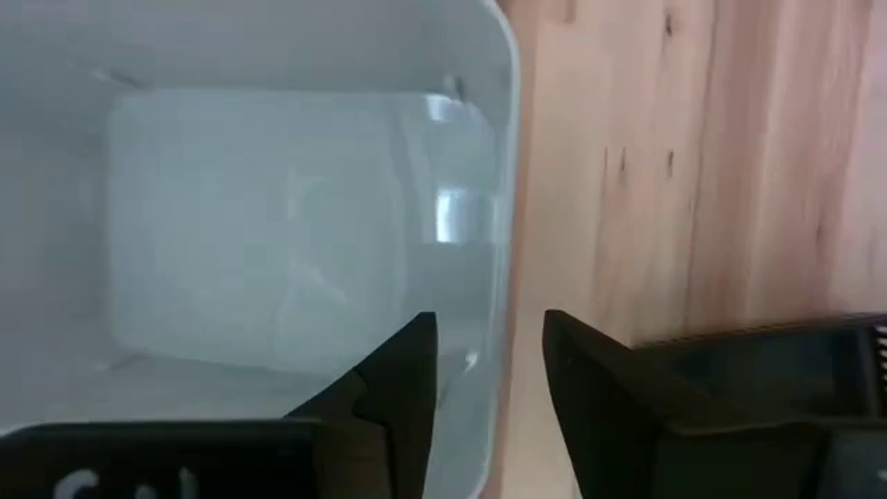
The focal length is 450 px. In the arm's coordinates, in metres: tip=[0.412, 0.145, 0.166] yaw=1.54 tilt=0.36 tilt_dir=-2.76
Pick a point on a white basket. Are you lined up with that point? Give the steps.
White basket: pixel (277, 208)
Spot straight below the gripper: (506, 279)
Error right in the picture: about -0.145 m
Error up in the picture: about 0.046 m
Picture right, in the arm's axes = (cos(yaw), sin(yaw)) = (cos(1.54), sin(1.54)) = (0.031, 1.000)
Picture up, in the arm's axes = (-sin(yaw), cos(yaw)) = (-1.000, 0.031)
Move = error right * picture right + error up * picture up = -0.145 * (0.031, 1.000) + 0.046 * (-1.000, 0.031) = (-0.050, -0.144) m
Target = tip + move = (0.412, 0.145) + (-0.050, -0.144) = (0.362, 0.001) m
Length of the move = sqrt((-0.050)^2 + (-0.144)^2) = 0.152 m
Lined up (within 0.02 m)? 0.152 >= 0.02, so no
